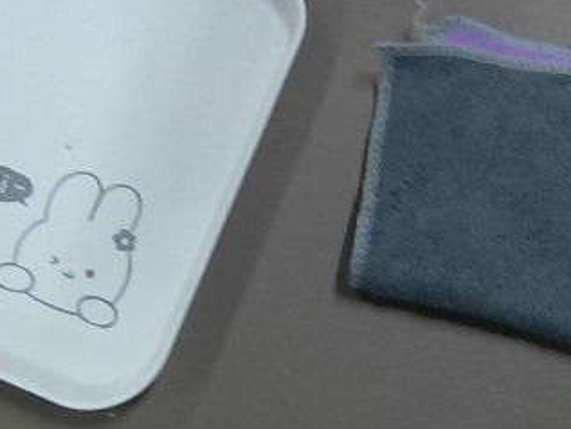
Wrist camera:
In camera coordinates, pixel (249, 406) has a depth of three hundred thirty-eight millimetres.
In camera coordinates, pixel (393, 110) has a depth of three hundred seventy millimetres.
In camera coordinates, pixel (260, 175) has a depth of three hundred seventy millimetres.
